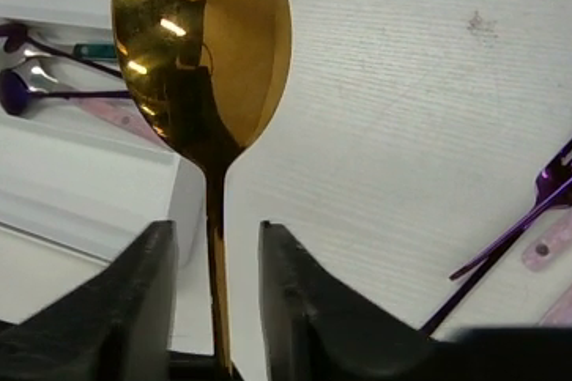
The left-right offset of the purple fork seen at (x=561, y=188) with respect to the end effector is 7.3 inches to the right.
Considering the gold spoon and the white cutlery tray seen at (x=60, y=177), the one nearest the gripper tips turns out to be the gold spoon.
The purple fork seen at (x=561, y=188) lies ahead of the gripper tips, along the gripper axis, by 4.7 inches.
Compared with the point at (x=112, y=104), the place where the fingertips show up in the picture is lower.
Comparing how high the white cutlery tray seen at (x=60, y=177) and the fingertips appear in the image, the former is higher.
